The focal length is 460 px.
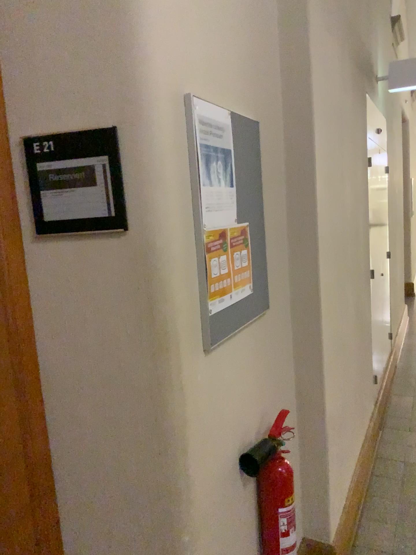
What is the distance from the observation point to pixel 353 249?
232 cm

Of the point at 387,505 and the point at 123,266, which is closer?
the point at 123,266

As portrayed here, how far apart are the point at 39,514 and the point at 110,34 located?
1065mm

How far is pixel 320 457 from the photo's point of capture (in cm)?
184

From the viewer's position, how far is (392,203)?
11.4 feet

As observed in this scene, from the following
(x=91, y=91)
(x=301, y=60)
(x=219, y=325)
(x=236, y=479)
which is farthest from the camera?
(x=301, y=60)

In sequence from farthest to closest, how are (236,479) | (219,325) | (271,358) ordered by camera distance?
(271,358), (236,479), (219,325)

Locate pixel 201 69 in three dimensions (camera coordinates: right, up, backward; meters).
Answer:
(-0.01, 0.50, -1.13)

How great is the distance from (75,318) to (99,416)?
0.76 feet

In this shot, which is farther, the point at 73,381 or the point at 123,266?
the point at 73,381

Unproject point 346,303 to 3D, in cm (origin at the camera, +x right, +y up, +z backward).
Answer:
(66, -15, -217)

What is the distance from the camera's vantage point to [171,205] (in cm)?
99

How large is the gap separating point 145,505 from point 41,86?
95cm

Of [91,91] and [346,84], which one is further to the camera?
[346,84]

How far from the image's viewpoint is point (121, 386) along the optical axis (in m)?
1.02

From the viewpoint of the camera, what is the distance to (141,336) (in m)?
0.99

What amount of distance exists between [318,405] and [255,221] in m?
0.86

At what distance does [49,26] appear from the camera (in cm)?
94

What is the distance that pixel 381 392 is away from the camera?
3424 millimetres

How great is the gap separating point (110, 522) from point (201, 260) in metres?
0.65

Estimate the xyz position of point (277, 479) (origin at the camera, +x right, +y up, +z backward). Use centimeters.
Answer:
(21, -61, -135)

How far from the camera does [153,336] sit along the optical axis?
0.98 m

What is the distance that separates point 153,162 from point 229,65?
1.70 ft
